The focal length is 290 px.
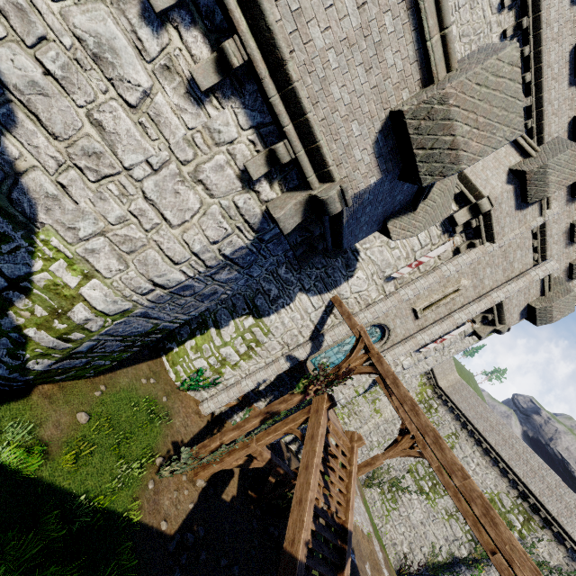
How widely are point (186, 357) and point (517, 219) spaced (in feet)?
48.1

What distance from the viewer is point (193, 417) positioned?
12.1 m

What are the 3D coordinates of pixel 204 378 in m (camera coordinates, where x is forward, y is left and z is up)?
(12.54, 3.62, -3.94)

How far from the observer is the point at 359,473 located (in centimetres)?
1195

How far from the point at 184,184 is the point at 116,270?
7.10 ft

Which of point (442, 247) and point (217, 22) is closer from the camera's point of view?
point (217, 22)

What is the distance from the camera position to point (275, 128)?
504 centimetres

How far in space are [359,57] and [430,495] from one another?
118ft

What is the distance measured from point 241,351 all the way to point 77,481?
6.49 meters

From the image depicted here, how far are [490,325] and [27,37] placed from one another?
59.6 feet

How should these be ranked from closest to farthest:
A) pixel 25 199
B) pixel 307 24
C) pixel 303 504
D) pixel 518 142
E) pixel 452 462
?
pixel 307 24, pixel 25 199, pixel 452 462, pixel 303 504, pixel 518 142

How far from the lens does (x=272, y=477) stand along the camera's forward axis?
11.3 m

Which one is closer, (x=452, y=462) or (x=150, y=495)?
(x=452, y=462)

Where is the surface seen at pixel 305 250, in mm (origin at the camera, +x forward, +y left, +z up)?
(8320, -507, 1079)

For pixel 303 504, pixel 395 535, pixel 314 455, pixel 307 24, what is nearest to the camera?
pixel 307 24

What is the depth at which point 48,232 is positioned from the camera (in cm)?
505

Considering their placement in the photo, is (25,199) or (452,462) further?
(452,462)

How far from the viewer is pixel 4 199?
4.70 metres

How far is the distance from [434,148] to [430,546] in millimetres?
34118

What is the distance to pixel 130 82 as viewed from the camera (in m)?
4.35

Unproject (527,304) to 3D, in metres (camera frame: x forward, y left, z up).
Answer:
(14.02, -11.67, -0.81)

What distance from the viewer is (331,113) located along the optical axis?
15.4ft

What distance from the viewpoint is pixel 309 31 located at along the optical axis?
4117 millimetres
